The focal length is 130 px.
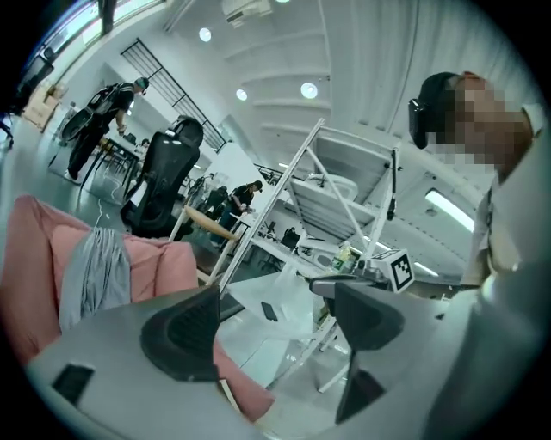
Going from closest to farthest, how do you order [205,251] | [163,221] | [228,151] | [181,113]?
[163,221] → [205,251] → [181,113] → [228,151]

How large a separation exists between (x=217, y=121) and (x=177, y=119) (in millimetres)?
6370

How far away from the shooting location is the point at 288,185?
84.6 centimetres

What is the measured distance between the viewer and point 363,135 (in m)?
1.334

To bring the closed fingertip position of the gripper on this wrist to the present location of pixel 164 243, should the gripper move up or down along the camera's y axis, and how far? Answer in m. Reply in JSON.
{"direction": "down", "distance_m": 0.047}

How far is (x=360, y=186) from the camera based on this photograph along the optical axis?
1.070m

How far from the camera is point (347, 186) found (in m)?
0.796

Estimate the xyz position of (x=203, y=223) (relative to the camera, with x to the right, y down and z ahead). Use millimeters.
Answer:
(-373, 20, 618)

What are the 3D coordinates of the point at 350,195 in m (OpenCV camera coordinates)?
(0.496, -0.157, 0.791)

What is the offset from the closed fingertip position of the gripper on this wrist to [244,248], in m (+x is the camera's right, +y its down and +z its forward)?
(-0.183, 0.109, 0.576)

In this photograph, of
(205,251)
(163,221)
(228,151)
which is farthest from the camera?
(228,151)

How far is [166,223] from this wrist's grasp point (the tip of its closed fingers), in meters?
0.938

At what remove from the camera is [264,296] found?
85.4 centimetres

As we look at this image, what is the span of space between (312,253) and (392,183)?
31.61 inches

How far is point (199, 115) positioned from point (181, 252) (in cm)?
655.2

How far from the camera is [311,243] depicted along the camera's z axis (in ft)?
3.755

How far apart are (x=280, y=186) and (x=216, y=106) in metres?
6.845

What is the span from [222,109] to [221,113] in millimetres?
217

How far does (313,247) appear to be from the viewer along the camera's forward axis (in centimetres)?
109.9

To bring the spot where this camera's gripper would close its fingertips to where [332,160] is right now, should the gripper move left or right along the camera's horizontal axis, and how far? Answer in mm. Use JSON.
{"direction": "right", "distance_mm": 460}

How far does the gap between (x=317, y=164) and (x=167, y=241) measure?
857mm

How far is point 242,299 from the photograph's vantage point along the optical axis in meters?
0.686

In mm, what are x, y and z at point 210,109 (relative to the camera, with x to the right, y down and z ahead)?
(-2921, -4885, 4398)

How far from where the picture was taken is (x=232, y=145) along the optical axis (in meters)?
5.504

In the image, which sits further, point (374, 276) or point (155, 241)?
point (155, 241)

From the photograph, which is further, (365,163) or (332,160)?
(332,160)

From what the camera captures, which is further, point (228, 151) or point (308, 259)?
point (228, 151)
